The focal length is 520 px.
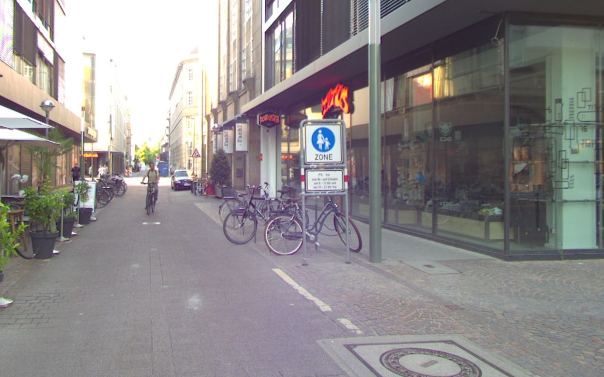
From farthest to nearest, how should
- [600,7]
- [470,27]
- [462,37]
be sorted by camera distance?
[462,37], [470,27], [600,7]

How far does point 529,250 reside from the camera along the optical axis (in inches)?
343

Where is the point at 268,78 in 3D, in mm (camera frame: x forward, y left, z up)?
(23173, 1535, 4859)

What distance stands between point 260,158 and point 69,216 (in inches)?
642

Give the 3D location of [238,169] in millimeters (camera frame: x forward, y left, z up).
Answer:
(31171, 3917, 1102)

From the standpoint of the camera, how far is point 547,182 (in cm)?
932

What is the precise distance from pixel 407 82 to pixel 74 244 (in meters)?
9.32

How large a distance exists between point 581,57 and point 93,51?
2619 inches

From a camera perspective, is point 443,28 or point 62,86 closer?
point 443,28

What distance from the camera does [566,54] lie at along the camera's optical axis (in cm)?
931

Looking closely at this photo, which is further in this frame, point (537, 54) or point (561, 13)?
point (537, 54)

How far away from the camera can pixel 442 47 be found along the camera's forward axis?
35.6 ft

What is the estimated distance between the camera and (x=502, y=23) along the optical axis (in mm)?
8469

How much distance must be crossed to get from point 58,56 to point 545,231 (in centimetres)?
2878

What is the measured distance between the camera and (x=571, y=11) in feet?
28.6

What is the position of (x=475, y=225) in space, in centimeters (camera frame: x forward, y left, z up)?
(1021, -314, -63)

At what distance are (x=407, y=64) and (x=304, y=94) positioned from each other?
525 cm

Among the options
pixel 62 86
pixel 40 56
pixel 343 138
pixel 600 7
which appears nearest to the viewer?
pixel 343 138

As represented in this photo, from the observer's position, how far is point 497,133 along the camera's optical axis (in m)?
24.6

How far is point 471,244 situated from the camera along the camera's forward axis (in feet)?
31.2

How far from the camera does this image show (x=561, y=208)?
9.37m

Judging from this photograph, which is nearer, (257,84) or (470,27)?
(470,27)

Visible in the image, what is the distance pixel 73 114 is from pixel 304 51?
24.9 m
